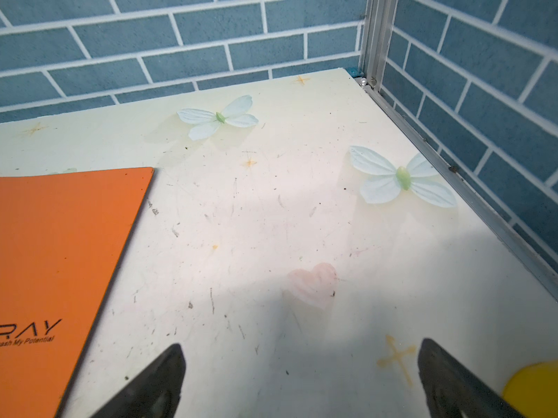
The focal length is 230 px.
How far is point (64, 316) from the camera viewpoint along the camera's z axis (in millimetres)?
175

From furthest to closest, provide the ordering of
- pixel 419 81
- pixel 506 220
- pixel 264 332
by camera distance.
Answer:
pixel 419 81
pixel 506 220
pixel 264 332

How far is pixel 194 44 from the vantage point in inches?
14.40

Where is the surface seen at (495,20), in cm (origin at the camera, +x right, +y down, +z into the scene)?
(21.4, -17.5, 22.3)

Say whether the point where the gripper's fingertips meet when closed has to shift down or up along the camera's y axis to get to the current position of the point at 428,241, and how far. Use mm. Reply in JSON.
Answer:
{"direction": "up", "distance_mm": 29}

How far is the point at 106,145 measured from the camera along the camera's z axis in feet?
1.021

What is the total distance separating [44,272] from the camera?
20.0 cm

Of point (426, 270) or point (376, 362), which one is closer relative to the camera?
point (376, 362)

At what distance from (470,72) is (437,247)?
0.689 feet

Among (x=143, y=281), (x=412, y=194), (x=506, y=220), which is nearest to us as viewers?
(x=143, y=281)

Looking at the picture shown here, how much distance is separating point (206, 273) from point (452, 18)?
1.226 ft

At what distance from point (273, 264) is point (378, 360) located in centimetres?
9.3

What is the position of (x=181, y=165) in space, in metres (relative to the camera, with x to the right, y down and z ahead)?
(-0.107, -0.044, 0.272)

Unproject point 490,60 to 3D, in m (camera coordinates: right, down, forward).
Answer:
(0.220, -0.144, 0.232)

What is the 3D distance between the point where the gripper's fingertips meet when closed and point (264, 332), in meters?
0.067

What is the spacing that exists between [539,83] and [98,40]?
19.95 inches

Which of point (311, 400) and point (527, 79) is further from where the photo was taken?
point (527, 79)

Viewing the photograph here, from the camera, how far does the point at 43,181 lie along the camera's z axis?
27.5 centimetres

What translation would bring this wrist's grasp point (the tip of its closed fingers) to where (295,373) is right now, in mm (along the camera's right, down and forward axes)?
(4, 39, 45)

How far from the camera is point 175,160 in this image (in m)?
0.279

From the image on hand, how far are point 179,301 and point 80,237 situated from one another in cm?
11.9

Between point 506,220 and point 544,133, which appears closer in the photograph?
point 544,133

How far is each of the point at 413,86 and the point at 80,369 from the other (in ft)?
1.529

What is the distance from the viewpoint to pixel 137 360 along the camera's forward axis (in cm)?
15.2

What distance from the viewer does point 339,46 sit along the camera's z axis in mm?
406

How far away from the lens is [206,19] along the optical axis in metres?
0.348

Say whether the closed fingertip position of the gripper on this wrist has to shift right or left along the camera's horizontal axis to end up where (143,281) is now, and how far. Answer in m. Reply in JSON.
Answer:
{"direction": "left", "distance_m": 0.109}
